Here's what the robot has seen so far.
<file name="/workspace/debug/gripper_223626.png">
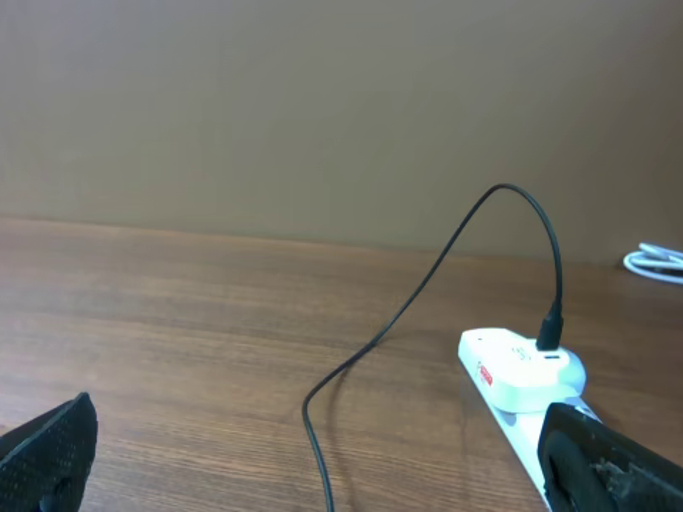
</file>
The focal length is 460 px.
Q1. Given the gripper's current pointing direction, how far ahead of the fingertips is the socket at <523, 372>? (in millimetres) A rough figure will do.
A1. The forward offset of the socket at <523, 372> from the gripper's fingertips along the gripper's pointing direction is 178 mm.

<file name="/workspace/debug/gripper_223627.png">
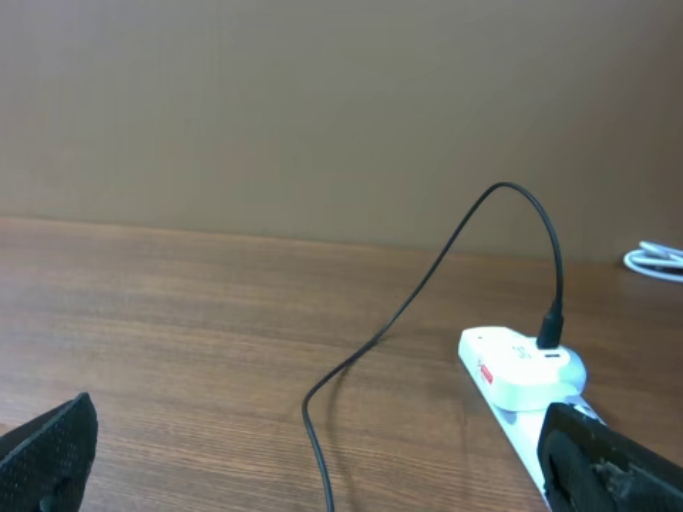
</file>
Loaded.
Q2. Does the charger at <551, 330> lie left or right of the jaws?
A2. Relative to my fingers, the charger at <551, 330> is on my right.

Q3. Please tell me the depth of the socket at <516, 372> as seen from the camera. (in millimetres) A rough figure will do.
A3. The range from the camera to the socket at <516, 372> is 310 mm.

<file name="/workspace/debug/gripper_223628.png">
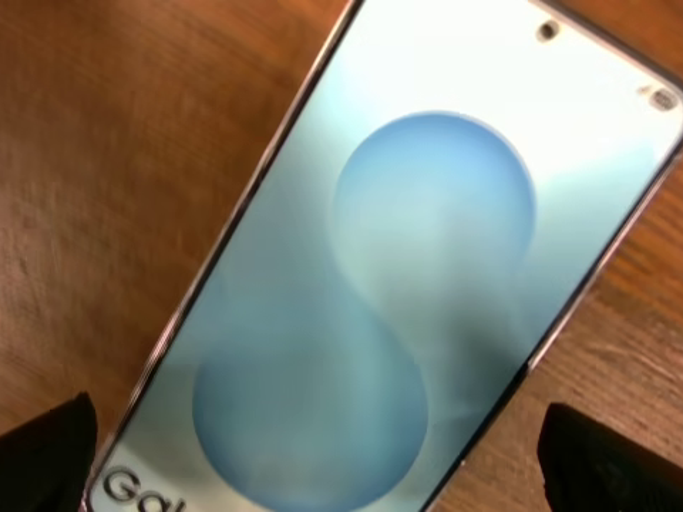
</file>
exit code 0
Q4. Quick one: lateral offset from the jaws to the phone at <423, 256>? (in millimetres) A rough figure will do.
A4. The TCP must translate sideways to align with the phone at <423, 256>, by 22 mm to the right.

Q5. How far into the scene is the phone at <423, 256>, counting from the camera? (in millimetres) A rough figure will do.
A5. The distance from the camera to the phone at <423, 256> is 99 mm.

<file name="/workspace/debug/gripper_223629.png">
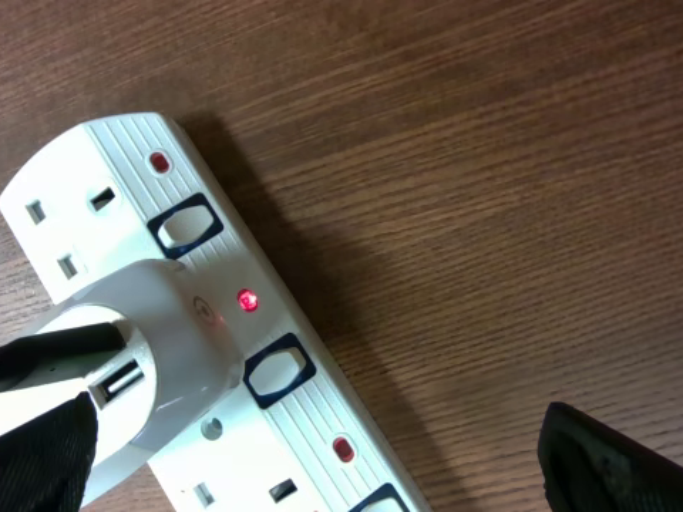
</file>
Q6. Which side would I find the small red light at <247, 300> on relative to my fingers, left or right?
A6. Relative to the end effector, the small red light at <247, 300> falls on the left.

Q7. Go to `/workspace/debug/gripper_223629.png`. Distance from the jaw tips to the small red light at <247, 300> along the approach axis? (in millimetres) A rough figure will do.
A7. Counting only the direction the gripper points, the small red light at <247, 300> is ahead of the jaw tips by 56 mm.

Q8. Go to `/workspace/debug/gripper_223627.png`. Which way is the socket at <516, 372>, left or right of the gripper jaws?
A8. Compared with the jaws, the socket at <516, 372> is off to the right.

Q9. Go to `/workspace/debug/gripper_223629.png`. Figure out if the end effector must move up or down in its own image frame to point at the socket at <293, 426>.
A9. Judging by the wrist camera, the tool tip reaches alignment with the socket at <293, 426> by moving down.

